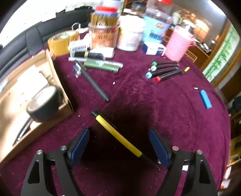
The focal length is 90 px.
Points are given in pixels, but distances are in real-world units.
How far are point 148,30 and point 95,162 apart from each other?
37.9 cm

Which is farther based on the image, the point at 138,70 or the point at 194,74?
the point at 194,74

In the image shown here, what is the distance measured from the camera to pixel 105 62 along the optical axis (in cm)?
19.5

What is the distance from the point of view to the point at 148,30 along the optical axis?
0.756 feet

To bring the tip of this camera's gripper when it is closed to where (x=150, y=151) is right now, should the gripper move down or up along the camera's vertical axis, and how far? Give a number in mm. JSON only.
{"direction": "down", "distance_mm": 38}

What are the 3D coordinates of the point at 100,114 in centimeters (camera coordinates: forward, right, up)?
(13.4, -2.7, -1.5)

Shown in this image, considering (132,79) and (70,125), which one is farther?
(132,79)

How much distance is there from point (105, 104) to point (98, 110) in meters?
0.017

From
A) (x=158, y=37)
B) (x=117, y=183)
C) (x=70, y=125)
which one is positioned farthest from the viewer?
(x=158, y=37)

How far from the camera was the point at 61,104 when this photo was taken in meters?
0.101

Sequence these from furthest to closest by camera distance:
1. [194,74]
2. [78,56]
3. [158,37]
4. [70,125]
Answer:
[194,74], [158,37], [78,56], [70,125]

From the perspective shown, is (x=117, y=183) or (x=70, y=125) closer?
(x=117, y=183)

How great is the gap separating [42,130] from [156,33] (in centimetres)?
39.4

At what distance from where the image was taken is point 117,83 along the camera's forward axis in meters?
0.182

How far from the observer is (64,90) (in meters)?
0.154

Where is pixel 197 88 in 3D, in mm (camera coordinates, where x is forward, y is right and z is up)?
(230, 268, 51)

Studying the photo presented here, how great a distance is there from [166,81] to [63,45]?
0.999 feet

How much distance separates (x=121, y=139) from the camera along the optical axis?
0.121 m

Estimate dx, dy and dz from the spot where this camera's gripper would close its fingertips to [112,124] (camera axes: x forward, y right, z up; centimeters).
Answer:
(0.3, -1.1, 0.6)

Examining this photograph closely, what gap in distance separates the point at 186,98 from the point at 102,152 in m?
0.238

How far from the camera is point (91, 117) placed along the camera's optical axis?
13.9cm

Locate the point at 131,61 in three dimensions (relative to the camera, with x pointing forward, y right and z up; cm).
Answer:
(22.8, 3.4, 11.2)

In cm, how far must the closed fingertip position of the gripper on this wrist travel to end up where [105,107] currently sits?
4.4

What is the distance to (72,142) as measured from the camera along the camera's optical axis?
8.2 cm

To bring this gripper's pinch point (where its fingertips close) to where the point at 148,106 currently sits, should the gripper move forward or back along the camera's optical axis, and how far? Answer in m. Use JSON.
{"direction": "forward", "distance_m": 0.038}

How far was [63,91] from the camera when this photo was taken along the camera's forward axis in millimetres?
109

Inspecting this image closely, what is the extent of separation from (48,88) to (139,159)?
0.566ft
